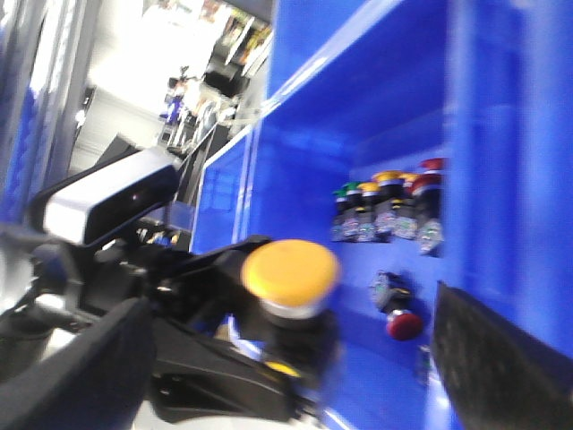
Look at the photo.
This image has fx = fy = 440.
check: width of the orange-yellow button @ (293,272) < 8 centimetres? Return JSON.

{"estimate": true}

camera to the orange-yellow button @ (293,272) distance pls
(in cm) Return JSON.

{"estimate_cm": 18.1}

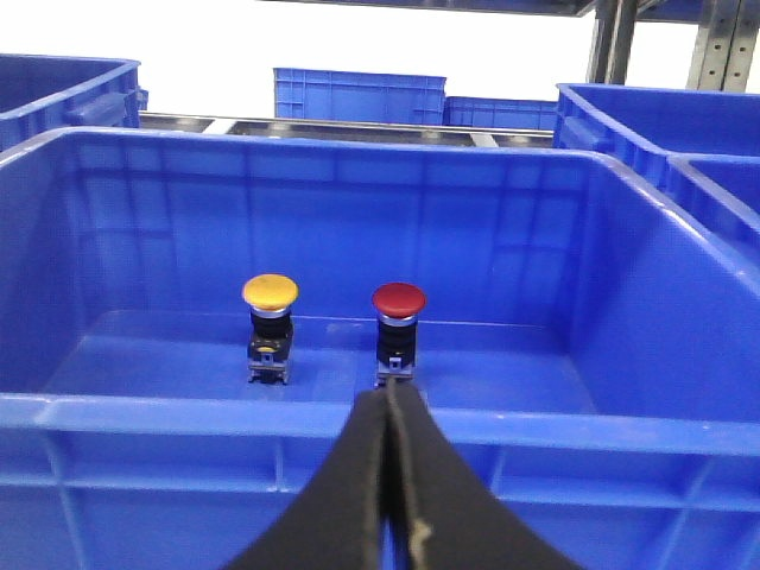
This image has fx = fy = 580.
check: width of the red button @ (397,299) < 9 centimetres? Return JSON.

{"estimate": true}

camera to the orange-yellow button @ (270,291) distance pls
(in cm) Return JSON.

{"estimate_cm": 41.6}

